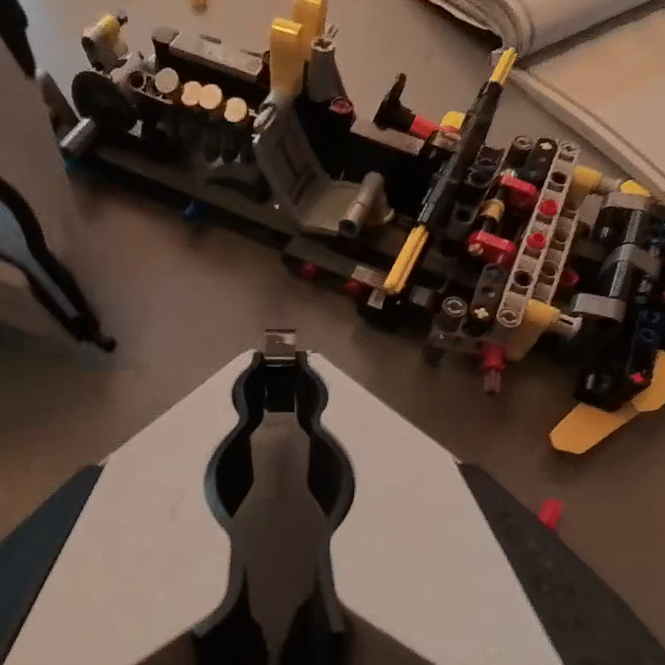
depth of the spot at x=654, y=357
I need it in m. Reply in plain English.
The estimated depth of the spot at x=654, y=357 from the camera is 0.175 metres.
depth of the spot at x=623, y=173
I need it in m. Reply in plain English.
The estimated depth of the spot at x=623, y=173 from the camera is 0.255 metres.
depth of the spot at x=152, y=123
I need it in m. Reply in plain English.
The estimated depth of the spot at x=152, y=123 from the camera is 0.216 metres.
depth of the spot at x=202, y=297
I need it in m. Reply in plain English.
The estimated depth of the spot at x=202, y=297 from the camera is 0.196 metres.
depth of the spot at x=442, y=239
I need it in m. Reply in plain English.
The estimated depth of the spot at x=442, y=239 from the camera is 0.214 metres.
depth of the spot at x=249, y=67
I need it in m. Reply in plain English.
The estimated depth of the spot at x=249, y=67 from the camera is 0.192 metres.
